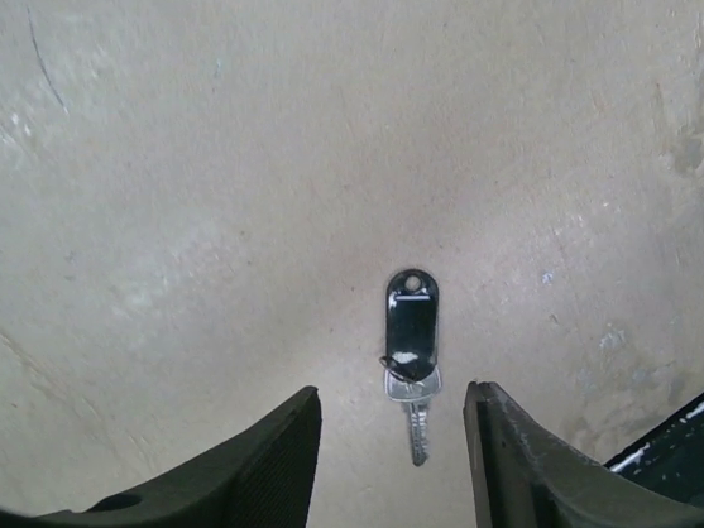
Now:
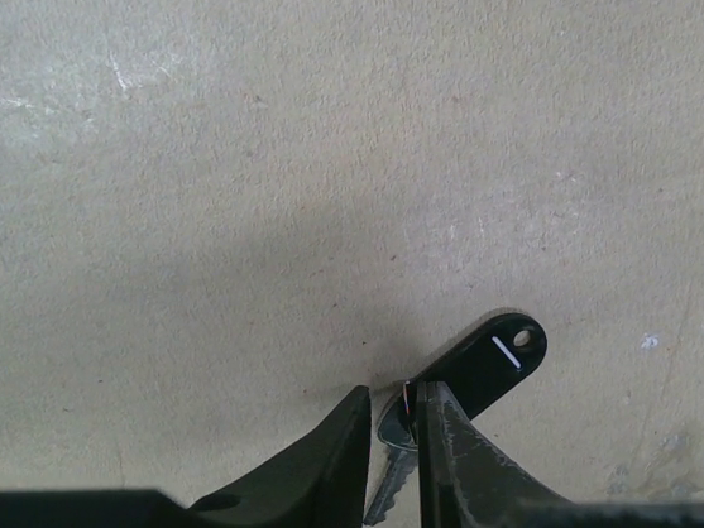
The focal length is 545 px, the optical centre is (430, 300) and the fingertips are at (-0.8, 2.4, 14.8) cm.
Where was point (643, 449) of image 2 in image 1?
[590, 353]
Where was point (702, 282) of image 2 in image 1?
[559, 224]
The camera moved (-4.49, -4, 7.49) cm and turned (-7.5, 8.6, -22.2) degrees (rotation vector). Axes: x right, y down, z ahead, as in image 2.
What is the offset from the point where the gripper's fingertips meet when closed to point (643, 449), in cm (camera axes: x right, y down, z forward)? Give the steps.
In image 1: (590, 353)
Lens distortion: small
With the camera's turn undone = (590, 353) rotated by (7.5, -8.6, 22.2) degrees = (488, 322)
Parallax in x = 488 - 643 = -155 px
Pixels from centre = 488 - 430 = 58 px
Depth = (focal length × move right - pixels from centre × move ahead) / parallax = (545 × (-4.49) - 58 × 7.49) / (-155) = (-2447.05 - 434.42) / (-155) = -2881.47 / (-155) = 18.6 cm
Right of the camera = (x - centre x) × depth / focal length = (643 - 430) × 18.6 / 545 = 7.3 cm
Down from the camera = (y - centre y) × depth / focal length = (449 - 300) × 18.6 / 545 = 5.1 cm
From the fingertips = (right, down, depth) - fingertips = (7.3, 5.1, 18.6) - (-0.8, 2.4, 14.8) = (8.1, 2.7, 3.8) cm
Between the fingers? no
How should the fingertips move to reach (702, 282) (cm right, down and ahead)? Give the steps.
In image 1: (559, 224)
Lens distortion: small
With the camera's turn undone = (559, 224) rotated by (7.5, -8.6, 22.2) degrees = (511, 193)
Parallax in x = 511 - 702 = -191 px
Pixels from centre = 511 - 430 = 81 px
Depth = (focal length × move right - pixels from centre × move ahead) / parallax = (545 × (-4.49) - 81 × 7.49) / (-191) = (-2447.05 - 606.69) / (-191) = -3053.74 / (-191) = 16.0 cm
Right of the camera = (x - centre x) × depth / focal length = (702 - 430) × 16.0 / 545 = 8.0 cm
Down from the camera = (y - centre y) × depth / focal length = (282 - 300) × 16.0 / 545 = -0.5 cm
From the fingertips = (right, down, depth) - fingertips = (8.0, -0.5, 16.0) - (-0.8, 2.4, 14.8) = (8.8, -2.9, 1.2) cm
Between the fingers? no
